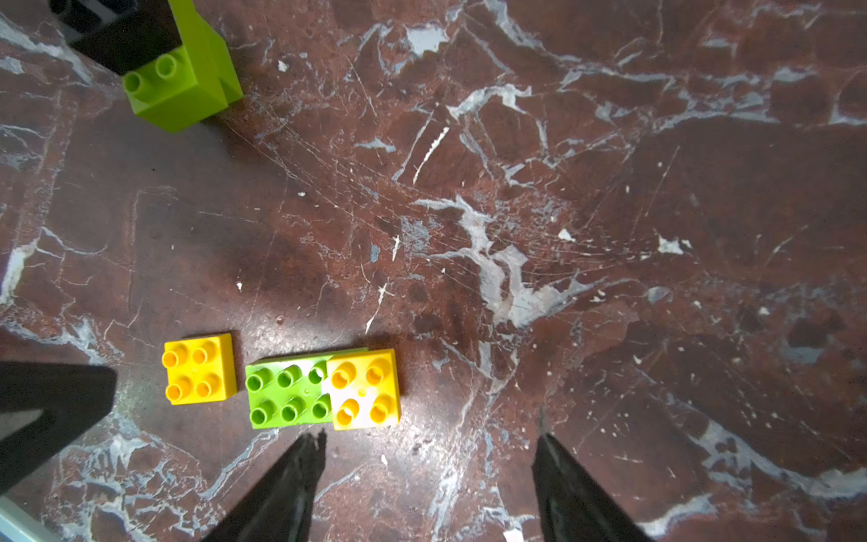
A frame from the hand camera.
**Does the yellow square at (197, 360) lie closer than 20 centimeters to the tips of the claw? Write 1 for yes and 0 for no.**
1

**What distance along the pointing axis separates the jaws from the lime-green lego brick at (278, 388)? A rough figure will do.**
About 5 centimeters along the axis.

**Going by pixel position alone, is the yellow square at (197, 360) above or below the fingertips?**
The yellow square at (197, 360) appears above the fingertips in the camera image.

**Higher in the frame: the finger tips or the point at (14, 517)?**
In the frame, the finger tips appear higher than the point at (14, 517).

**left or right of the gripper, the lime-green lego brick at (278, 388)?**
Left!

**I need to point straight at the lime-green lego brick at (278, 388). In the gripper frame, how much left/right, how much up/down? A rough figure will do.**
You'd move 8 centimeters left and 3 centimeters down.

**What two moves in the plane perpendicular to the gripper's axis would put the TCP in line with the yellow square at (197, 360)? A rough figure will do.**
Move 12 centimeters left and 2 centimeters down.

